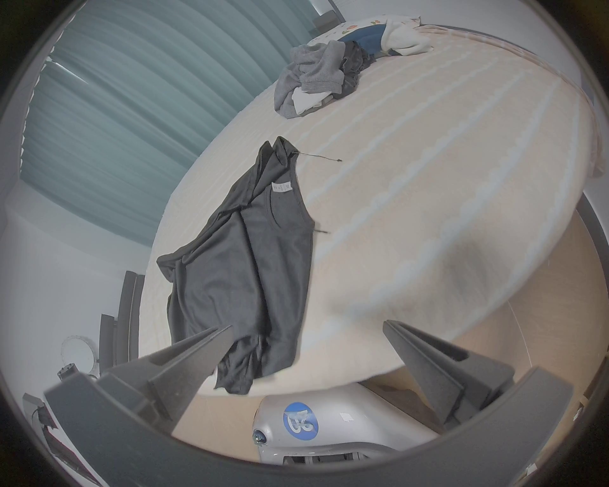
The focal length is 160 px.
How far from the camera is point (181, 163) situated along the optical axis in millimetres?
1293

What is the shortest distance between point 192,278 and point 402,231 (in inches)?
16.21

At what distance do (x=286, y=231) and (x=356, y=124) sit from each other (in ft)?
0.700

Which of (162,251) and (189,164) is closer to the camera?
(162,251)

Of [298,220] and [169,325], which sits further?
[169,325]

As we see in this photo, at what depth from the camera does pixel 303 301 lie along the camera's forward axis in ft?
0.546

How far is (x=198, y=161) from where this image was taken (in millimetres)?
961

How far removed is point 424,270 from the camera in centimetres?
12.1

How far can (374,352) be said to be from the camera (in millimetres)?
123

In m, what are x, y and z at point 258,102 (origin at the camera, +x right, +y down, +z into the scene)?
(-0.254, -0.796, 0.731)

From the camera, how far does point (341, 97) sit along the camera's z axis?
0.935 feet

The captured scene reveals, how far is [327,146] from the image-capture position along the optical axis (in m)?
0.244

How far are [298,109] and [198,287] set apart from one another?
18.12 inches

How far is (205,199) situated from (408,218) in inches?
22.06

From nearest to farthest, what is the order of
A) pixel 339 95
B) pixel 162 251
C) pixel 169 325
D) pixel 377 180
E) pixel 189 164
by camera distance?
1. pixel 377 180
2. pixel 339 95
3. pixel 169 325
4. pixel 162 251
5. pixel 189 164

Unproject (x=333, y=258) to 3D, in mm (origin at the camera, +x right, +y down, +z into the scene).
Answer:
(32, 16, 173)

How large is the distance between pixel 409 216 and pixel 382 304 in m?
0.088

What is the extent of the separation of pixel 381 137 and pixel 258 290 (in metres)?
0.271

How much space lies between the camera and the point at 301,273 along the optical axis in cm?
18.0

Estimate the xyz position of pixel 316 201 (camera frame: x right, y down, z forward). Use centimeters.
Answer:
(1.7, -5.6, 21.5)

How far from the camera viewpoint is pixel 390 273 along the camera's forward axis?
0.137 meters

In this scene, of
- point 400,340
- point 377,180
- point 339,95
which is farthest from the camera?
point 339,95
